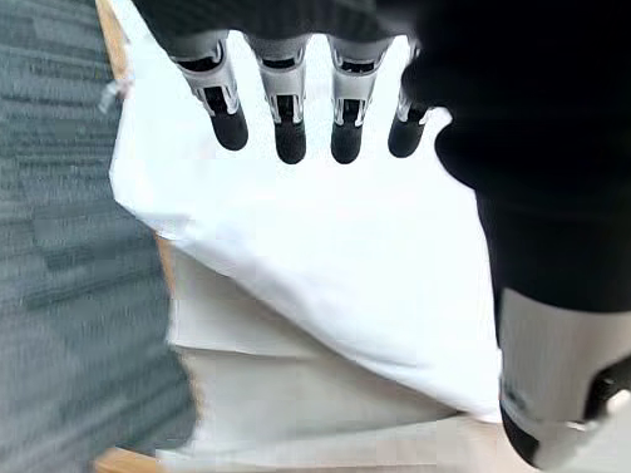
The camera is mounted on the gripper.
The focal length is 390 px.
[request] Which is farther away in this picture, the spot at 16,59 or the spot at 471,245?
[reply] The spot at 16,59
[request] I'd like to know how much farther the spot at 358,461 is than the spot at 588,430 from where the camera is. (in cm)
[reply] ~29.1 cm
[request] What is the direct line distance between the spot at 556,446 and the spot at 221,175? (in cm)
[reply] ~31.6 cm
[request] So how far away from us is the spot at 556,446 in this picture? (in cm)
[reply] ~8.7 cm
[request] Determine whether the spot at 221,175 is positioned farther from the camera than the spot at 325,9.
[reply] Yep
